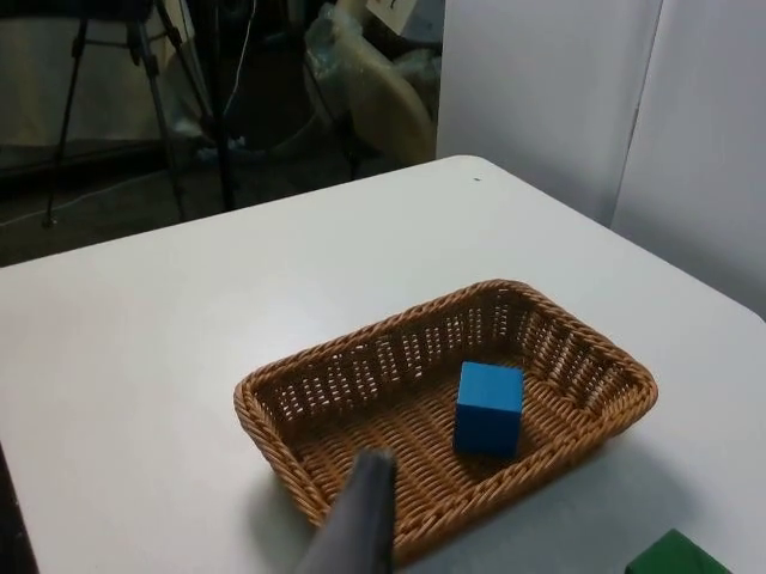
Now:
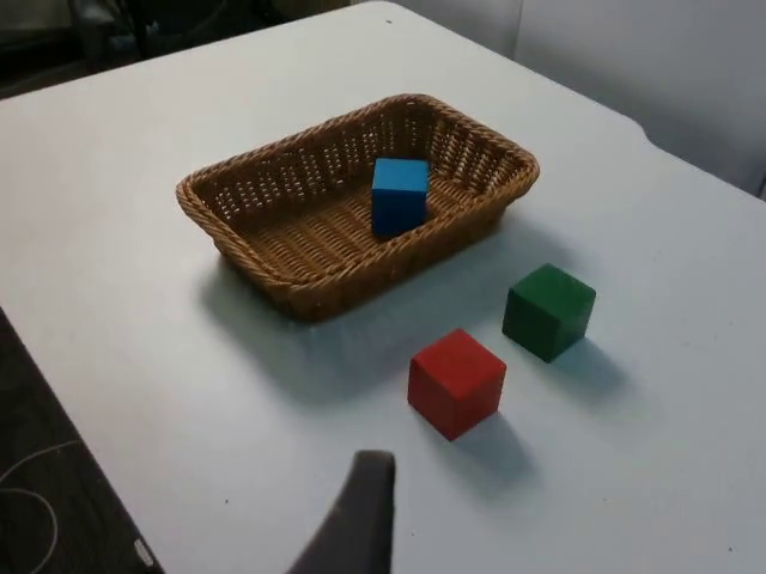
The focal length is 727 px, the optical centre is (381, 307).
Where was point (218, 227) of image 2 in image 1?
[276, 449]
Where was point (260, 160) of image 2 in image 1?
[331, 355]
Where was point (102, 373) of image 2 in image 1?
out of view
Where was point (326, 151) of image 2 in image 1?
[405, 342]
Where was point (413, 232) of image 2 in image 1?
[507, 473]
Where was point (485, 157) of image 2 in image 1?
[588, 362]
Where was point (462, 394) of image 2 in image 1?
out of view
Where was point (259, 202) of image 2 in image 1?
[325, 400]
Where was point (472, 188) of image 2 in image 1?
[571, 395]
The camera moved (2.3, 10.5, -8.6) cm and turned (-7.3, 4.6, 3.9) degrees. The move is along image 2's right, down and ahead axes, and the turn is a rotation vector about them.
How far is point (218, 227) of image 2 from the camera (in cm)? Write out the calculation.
Same point in image 1: (276, 449)
Lens distortion: small
Corrected for the turn = (276, 449) rotated by (7.3, -4.6, -3.9) degrees = (225, 365)
Disparity in y = 365 − 227 = 138 px
Pixels from centre = 365 − 307 = 58 px
Depth = (focal length × move down − pixels from centre × move ahead) / disparity = (727 × 10.5 − 58 × (-8.6)) / 138 = (7633.5 − (-498.8)) / 138 = 8132.3 / 138 = 58.9 cm
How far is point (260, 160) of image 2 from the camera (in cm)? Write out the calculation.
Same point in image 1: (331, 355)
Lens distortion: small
Corrected for the turn = (331, 355) rotated by (7.3, -4.6, -3.9) degrees = (272, 268)
Disparity in y = 268 − 160 = 108 px
Pixels from centre = 268 − 307 = -39 px
Depth = (focal length × move down − pixels from centre × move ahead) / disparity = (727 × 10.5 − (-39) × (-8.6)) / 108 = (7633.5 − 335.4) / 108 = 7298.1 / 108 = 67.6 cm
